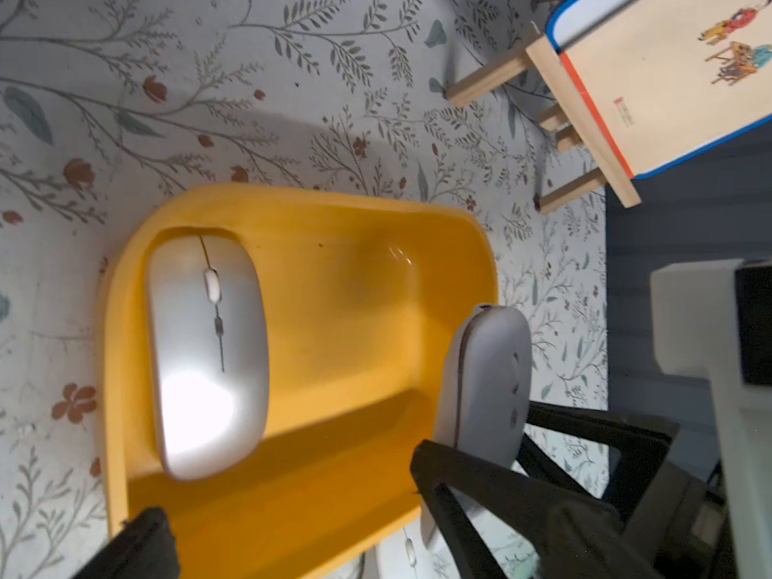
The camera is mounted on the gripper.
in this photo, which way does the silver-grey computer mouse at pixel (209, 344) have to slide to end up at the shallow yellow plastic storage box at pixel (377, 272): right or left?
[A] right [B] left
[A]
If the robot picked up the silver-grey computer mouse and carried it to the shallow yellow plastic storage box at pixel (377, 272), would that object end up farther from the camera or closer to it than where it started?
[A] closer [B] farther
[B]
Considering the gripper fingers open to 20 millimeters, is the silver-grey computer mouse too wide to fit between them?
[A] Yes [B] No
[A]
